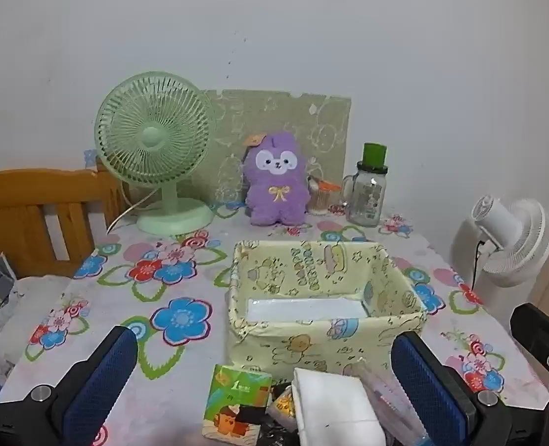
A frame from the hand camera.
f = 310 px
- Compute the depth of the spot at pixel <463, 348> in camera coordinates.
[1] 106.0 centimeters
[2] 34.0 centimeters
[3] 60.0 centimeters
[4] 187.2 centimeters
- [2]
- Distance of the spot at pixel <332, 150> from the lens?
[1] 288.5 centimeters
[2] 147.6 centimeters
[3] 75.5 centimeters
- [3]
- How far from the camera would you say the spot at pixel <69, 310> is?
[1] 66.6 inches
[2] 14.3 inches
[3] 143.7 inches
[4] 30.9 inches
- [2]
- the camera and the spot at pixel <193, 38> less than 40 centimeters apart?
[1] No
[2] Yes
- [1]
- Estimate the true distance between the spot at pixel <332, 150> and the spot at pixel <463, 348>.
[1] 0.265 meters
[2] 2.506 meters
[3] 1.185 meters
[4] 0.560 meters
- [4]
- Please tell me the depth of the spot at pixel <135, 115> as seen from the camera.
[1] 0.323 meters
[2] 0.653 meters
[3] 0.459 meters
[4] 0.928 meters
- [3]
